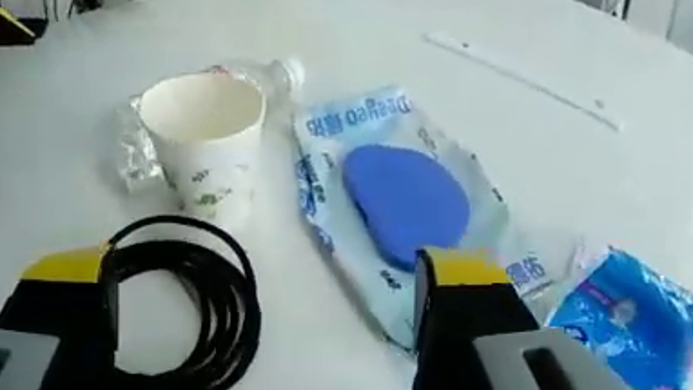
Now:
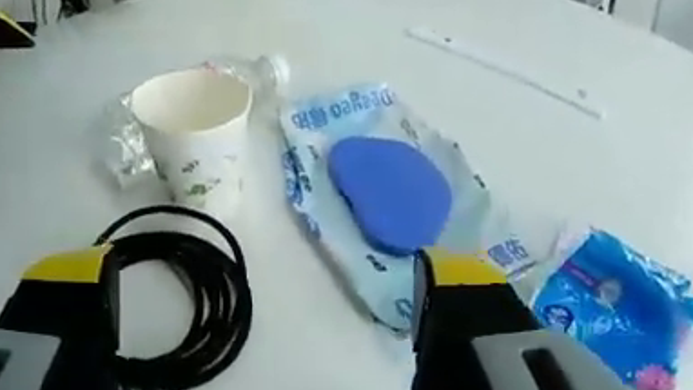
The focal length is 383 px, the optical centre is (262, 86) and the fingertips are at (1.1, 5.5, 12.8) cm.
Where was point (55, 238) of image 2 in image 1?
[58, 241]
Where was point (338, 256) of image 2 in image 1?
[352, 273]
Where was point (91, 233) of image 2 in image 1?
[96, 238]
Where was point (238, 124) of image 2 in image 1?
[252, 132]
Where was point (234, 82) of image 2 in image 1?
[248, 89]
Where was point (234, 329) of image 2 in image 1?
[241, 346]
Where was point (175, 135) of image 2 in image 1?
[185, 143]
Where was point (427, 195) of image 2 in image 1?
[444, 207]
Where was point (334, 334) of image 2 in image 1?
[346, 354]
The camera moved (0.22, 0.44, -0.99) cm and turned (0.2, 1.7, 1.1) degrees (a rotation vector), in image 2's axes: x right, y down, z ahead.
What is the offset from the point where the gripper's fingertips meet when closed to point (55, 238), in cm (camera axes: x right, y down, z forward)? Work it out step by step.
Match in image 1: (58, 241)
Lens distortion: too large to triangulate
Depth ≈ 21.6 cm
Right of the camera ≈ -14.0 cm
Down from the camera ≈ 10.3 cm
From the fingertips = (right, down, depth) − fingertips = (-14.0, 10.3, 21.6) − (1.1, 5.5, 12.8) = (-15.1, 4.8, 8.8) cm
Between the fingers? no
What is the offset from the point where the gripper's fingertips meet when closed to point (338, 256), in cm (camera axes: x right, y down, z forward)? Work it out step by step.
Match in image 1: (352, 273)
Lens distortion: too large to triangulate
Depth ≈ 19.7 cm
Right of the camera ≈ 4.2 cm
Down from the camera ≈ 9.6 cm
From the fingertips = (right, down, depth) − fingertips = (4.2, 9.6, 19.7) − (1.1, 5.5, 12.8) = (3.1, 4.1, 6.9) cm
Between the fingers? no
